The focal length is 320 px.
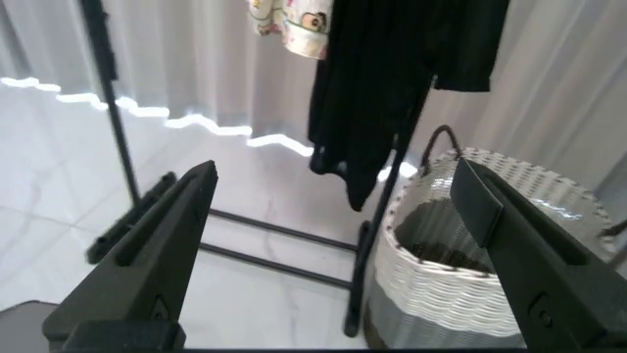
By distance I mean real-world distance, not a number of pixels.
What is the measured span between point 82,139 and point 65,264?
0.566m

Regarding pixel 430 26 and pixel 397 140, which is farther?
pixel 397 140

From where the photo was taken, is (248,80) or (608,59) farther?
(248,80)

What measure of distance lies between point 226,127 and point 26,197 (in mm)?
713

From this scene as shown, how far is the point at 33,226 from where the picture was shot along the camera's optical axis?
0.874 m

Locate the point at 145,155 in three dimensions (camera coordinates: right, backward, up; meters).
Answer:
(-0.620, -1.183, 0.081)

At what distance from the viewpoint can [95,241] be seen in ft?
2.800

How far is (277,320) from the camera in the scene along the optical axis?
0.775 metres

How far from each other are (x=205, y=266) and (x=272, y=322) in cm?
24.5

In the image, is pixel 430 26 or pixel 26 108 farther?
pixel 26 108

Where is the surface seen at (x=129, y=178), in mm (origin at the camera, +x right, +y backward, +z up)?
(-524, -912, -6)

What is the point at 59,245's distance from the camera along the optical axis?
848 millimetres

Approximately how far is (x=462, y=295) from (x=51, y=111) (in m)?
1.577

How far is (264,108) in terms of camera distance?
1402mm

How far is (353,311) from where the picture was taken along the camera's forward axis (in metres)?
0.802

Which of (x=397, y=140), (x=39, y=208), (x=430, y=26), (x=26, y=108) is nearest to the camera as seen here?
(x=430, y=26)

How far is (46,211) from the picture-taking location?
92.1 centimetres

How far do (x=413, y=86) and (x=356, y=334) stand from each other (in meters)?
0.593

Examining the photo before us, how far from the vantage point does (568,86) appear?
1008 millimetres

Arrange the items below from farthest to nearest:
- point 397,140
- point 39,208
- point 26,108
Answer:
point 26,108 > point 39,208 > point 397,140

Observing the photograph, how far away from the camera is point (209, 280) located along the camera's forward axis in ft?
2.735

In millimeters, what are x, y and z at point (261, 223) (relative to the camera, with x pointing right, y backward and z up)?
(-160, -1028, -150)

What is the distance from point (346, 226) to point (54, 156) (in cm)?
104.9
